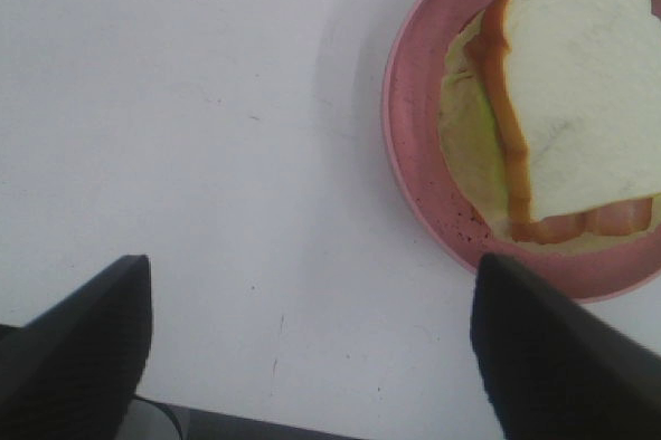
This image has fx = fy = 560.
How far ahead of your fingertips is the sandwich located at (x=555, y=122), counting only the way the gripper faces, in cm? 18 cm
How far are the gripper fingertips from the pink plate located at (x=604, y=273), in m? 0.27 m
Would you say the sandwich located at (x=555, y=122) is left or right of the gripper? right
